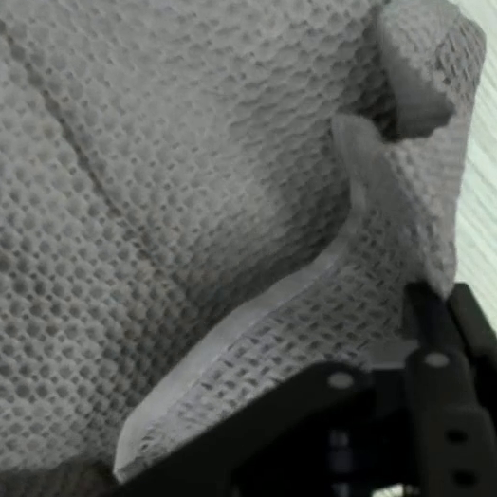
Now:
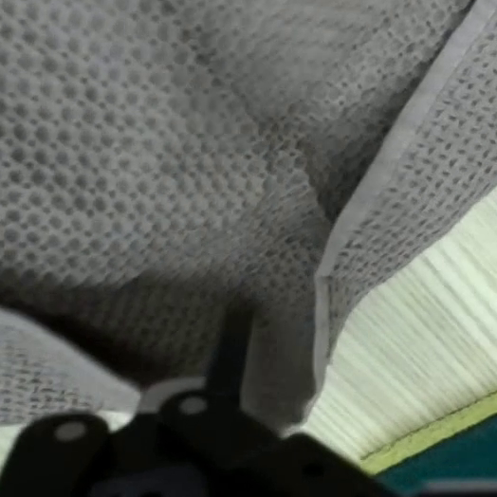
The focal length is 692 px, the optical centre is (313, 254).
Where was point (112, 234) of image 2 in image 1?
[52, 417]
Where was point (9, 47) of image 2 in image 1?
out of view
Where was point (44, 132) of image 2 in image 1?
out of view
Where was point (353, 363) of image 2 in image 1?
out of view
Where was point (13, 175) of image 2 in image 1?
out of view
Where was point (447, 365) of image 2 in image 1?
out of view
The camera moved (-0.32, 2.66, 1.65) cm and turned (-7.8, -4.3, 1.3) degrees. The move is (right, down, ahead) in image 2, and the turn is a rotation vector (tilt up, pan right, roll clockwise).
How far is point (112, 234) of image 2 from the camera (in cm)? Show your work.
In image 1: (52, 417)
Lens distortion: small
Corrected for the turn = (52, 417) rotated by (7.8, 4.3, -1.3) degrees = (117, 322)
Disparity in y = 322 − 234 = 88 px
Pixels from centre = 322 − 254 = 68 px
Depth = (focal length × move down − pixels from centre × move ahead) ÷ disparity = (692 × 2.66 − 68 × 1.65) ÷ 88 = (1840.72 − 112.2) ÷ 88 = 1728.52 ÷ 88 = 19.6 cm
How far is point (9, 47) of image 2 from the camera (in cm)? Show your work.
In image 1: out of view, so can't triangulate
Estimated depth ≈ 17.3 cm
